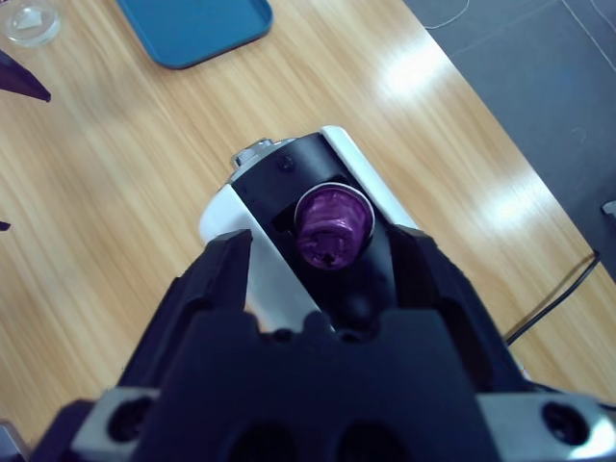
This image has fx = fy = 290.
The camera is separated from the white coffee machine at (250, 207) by 12.5 cm.
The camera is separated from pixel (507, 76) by 134.6 cm.
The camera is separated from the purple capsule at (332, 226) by 10.7 cm.
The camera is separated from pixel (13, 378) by 27.5 cm.
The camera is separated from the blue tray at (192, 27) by 35.7 cm.
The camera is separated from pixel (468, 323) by 6.7 cm.
